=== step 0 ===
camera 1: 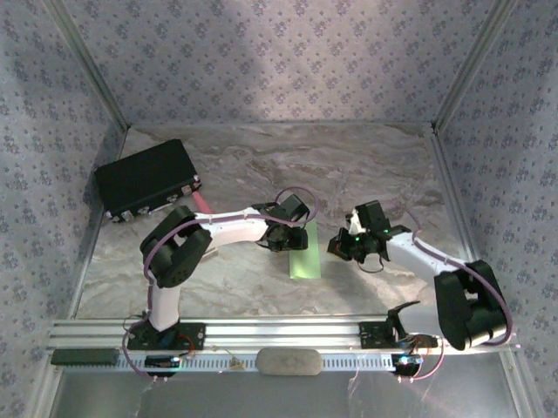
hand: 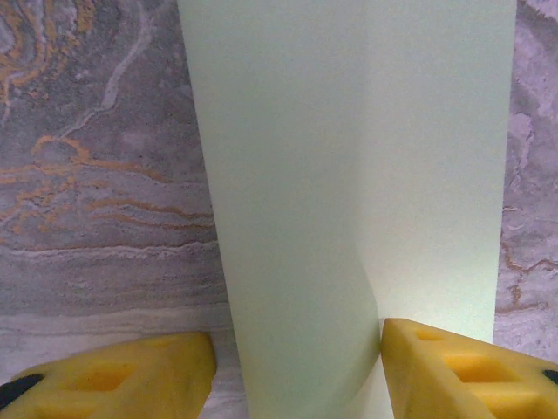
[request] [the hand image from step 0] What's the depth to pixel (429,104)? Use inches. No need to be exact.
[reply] 3
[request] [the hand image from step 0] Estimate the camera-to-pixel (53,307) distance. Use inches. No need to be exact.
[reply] 3
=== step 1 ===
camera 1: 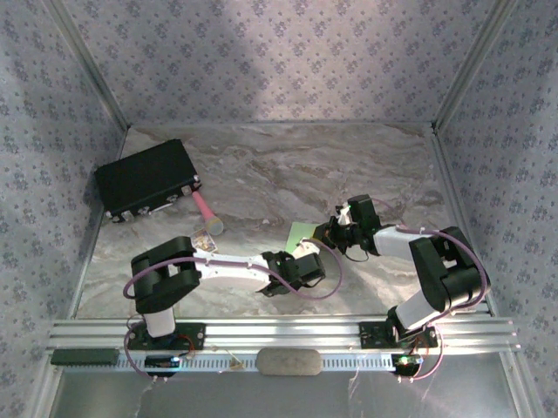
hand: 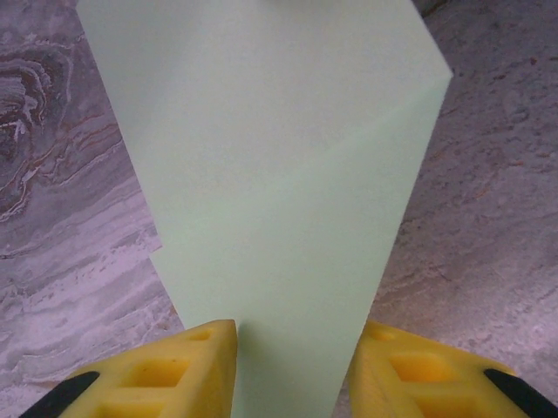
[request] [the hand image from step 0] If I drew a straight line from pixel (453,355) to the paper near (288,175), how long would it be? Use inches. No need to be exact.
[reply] 2
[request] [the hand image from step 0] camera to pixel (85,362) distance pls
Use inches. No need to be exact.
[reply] 3
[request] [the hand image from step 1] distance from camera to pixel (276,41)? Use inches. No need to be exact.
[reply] 5
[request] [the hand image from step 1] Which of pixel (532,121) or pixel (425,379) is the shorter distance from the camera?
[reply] pixel (425,379)
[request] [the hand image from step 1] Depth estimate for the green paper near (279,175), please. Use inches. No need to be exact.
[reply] 4
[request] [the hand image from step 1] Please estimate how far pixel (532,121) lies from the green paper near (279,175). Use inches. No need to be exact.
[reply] 3
